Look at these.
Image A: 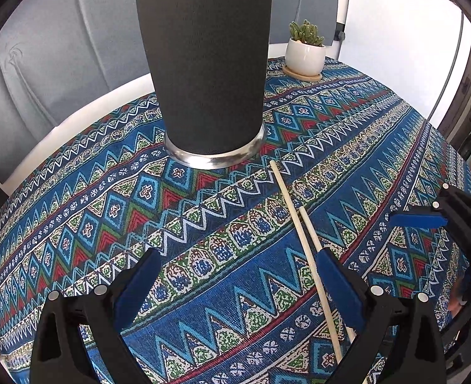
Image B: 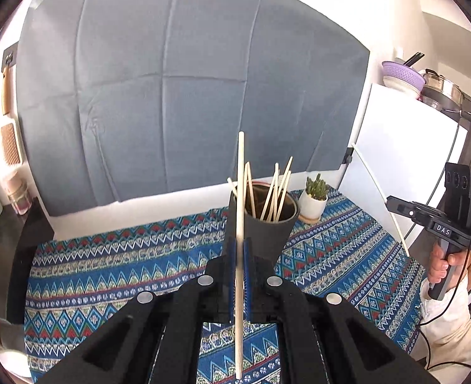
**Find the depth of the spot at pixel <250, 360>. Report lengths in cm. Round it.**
21 centimetres

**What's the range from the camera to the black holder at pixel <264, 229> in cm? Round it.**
25 centimetres

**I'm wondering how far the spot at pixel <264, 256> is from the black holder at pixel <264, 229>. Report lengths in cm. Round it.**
6 centimetres

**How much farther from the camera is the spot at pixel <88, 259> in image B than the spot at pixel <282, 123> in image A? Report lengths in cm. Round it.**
7 centimetres

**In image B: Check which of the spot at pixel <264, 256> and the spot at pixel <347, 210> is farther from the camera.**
the spot at pixel <347, 210>

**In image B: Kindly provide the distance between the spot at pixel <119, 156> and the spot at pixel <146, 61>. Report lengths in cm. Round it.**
23 centimetres

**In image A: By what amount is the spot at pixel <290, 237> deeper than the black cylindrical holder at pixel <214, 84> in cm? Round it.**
2 centimetres

